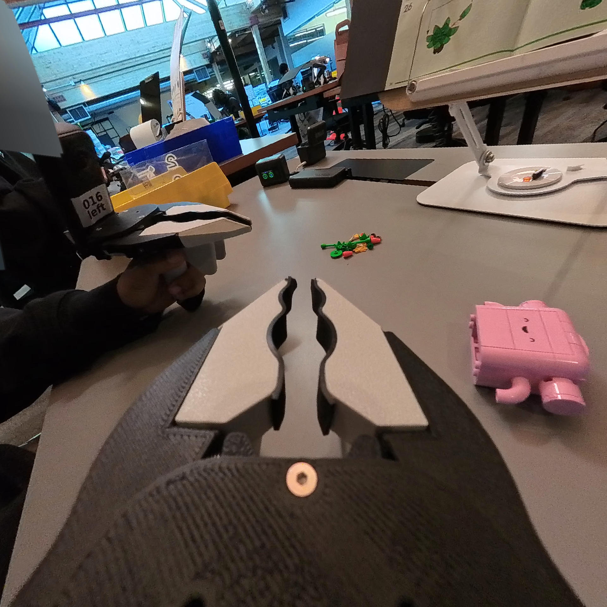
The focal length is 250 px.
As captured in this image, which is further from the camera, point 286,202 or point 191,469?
point 286,202

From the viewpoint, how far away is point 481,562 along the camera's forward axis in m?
0.040

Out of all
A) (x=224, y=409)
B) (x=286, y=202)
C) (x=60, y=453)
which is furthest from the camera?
(x=286, y=202)

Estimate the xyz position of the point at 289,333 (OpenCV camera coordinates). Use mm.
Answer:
(-14, 30, 253)

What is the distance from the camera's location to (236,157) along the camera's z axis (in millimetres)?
808

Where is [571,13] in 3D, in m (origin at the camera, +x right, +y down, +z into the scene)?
(0.198, -0.214, 0.188)

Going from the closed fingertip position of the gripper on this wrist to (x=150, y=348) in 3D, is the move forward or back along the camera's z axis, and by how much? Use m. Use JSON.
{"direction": "forward", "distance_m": 0.148}

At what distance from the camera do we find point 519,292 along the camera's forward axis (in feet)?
0.698

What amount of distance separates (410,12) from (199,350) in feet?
1.339

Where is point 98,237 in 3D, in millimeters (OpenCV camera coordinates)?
(-192, -62, 238)

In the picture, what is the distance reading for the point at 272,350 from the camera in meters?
0.086

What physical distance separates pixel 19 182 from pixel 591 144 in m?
1.325

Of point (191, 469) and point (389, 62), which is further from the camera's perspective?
point (389, 62)

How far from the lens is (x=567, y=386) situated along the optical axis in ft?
0.429

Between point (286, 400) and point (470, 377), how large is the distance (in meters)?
0.132

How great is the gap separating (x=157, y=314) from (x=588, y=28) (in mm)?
477

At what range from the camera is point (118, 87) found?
457.1 cm

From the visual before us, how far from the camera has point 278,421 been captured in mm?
169

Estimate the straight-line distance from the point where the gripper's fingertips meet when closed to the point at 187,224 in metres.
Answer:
0.150

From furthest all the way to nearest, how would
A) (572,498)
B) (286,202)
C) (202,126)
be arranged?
(202,126)
(286,202)
(572,498)

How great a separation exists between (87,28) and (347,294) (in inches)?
274.29

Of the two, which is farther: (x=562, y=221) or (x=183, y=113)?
(x=183, y=113)

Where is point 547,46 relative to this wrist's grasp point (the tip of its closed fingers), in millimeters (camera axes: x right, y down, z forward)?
(193, -189, 49)

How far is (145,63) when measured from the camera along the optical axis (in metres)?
4.641

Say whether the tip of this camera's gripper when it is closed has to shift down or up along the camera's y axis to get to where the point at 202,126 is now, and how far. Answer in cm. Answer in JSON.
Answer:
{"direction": "up", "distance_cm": 51.6}

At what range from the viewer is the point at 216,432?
6.2 centimetres

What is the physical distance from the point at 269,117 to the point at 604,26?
343.5 cm
